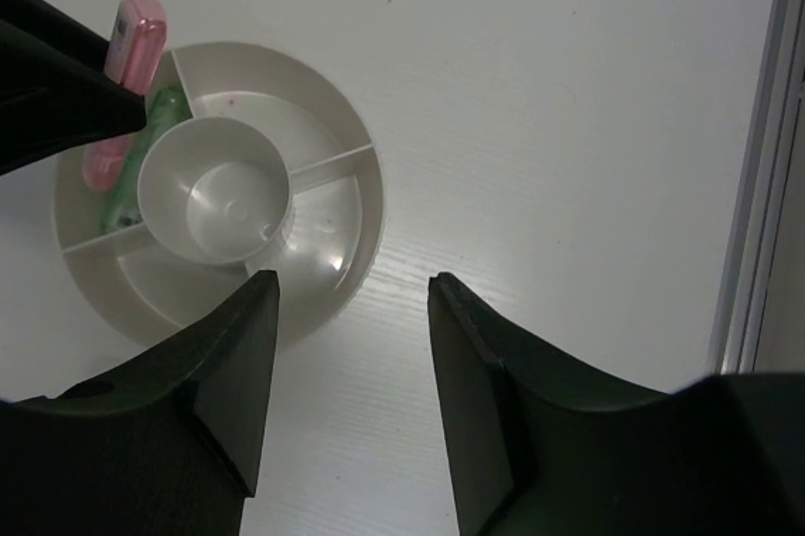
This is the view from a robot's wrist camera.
Operator: For alignment with the white divided dish near (262, 183), what lateral step should the arm take?
(1) right by 39 millimetres
(2) left by 39 millimetres
Robot: 2
Operator: How far is the white divided dish near (262, 183) from me, looking through this camera?
(1) 239 millimetres
(2) 128 millimetres
(3) 826 millimetres
(4) 444 millimetres
Robot: 1
